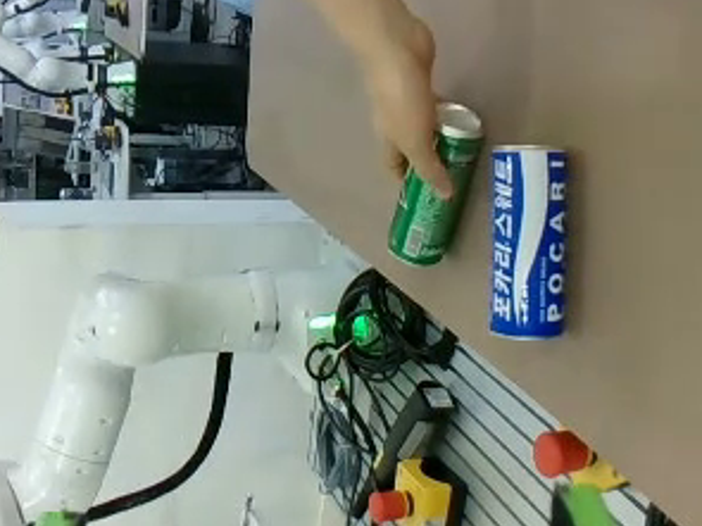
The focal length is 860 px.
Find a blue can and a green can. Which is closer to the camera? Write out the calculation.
Blue can: pixel (531, 177), depth ~ 56.1 cm
Green can: pixel (427, 220), depth ~ 70.0 cm
Comparison: 56.1 < 70.0
Closer: blue can
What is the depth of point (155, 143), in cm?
354.2
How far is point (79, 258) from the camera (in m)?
1.99
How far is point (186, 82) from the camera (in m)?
3.10
